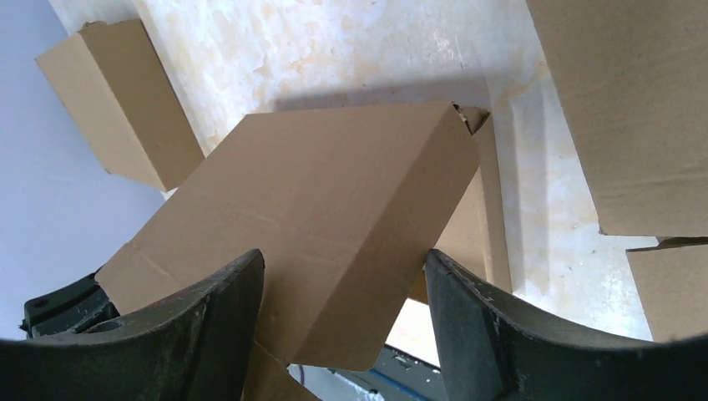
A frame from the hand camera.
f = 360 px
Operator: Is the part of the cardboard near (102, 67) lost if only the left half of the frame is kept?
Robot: no
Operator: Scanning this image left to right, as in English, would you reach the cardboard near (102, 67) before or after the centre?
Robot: before
